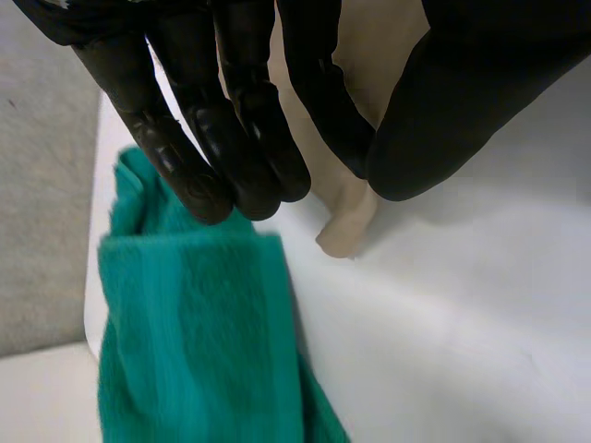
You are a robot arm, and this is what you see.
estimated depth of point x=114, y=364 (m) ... 0.251
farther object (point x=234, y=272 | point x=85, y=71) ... point x=85, y=71
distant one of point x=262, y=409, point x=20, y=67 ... point x=20, y=67
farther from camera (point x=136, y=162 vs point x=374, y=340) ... point x=136, y=162
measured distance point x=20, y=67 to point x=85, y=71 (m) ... 0.072
